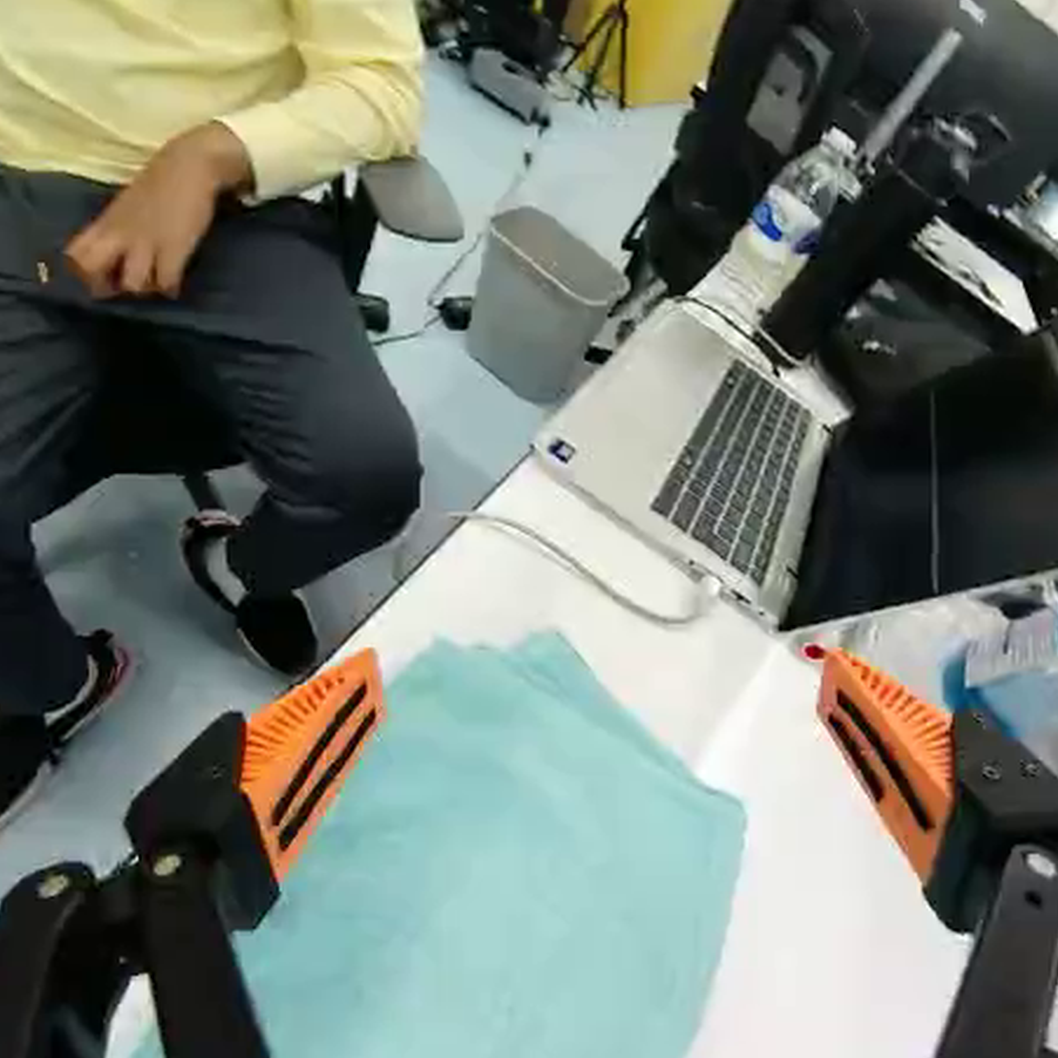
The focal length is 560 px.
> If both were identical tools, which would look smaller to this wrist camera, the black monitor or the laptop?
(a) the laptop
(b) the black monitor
b
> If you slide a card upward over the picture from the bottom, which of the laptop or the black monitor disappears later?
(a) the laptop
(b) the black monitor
b
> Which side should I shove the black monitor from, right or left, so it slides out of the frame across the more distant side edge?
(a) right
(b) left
a
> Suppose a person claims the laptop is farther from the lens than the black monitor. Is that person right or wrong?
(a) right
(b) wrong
b
